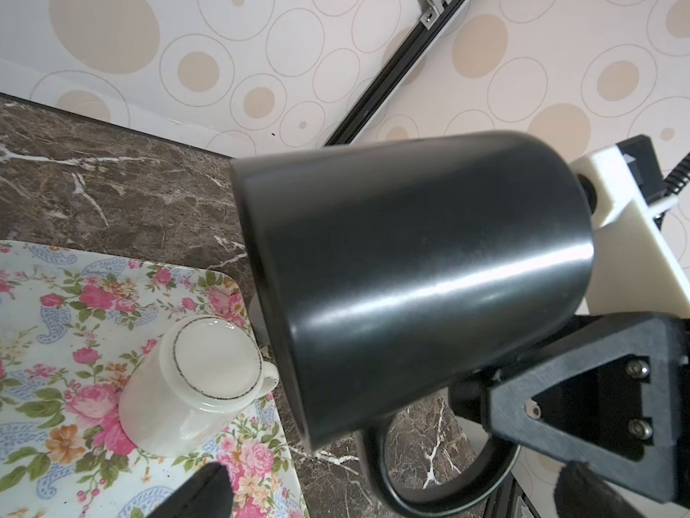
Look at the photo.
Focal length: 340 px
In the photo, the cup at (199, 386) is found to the left of the gripper.
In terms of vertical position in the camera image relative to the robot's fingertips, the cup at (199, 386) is further up.
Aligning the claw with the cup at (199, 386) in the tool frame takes 0.136 m to the left and 0.079 m down.
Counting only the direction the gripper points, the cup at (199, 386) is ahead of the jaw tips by 0.129 m.
